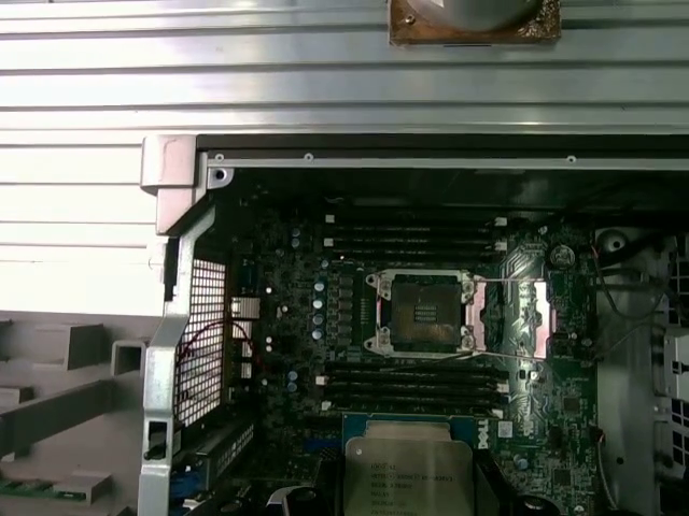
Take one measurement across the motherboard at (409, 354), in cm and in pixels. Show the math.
Real size: about 29.4 cm
Edge pixels: (237, 340), (594, 369)
Size in pixels = sqrt((594 - 237)^2 + (369 - 340)^2) = 358 px
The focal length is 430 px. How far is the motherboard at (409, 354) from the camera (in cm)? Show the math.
Distance from the camera = focal length * real size / size in pixels = 430 * 29.4 / 358 = 35.3 cm
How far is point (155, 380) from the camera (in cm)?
22.3
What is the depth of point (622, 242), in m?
0.360
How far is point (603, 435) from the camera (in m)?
0.337
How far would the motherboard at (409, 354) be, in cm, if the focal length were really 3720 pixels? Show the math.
Distance from the camera = focal length * real size / size in pixels = 3720 * 29.4 / 358 = 305.5 cm
